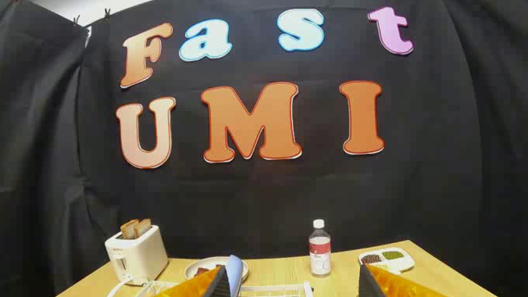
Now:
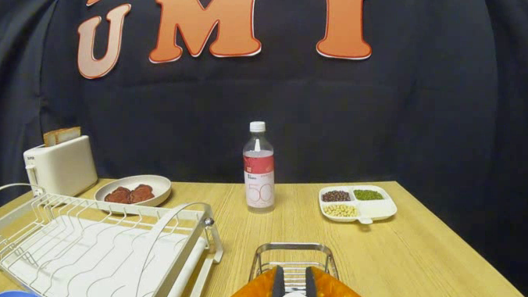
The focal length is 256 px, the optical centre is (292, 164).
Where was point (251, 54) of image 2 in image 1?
[294, 157]
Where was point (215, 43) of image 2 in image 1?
[263, 147]
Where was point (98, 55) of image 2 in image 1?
[146, 146]
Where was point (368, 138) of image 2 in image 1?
[385, 211]
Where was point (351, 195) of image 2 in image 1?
[381, 257]
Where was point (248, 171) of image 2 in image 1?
[314, 252]
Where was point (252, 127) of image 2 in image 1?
[315, 224]
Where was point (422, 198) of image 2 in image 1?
[430, 251]
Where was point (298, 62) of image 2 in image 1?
[330, 159]
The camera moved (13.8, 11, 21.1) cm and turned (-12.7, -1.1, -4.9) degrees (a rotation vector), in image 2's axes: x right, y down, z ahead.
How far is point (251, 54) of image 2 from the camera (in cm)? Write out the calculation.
In image 1: (294, 157)
Lens distortion: too large to triangulate
Depth: about 60.9 cm
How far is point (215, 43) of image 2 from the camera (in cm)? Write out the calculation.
In image 1: (263, 147)
Lens distortion: too large to triangulate
Depth: about 59.8 cm
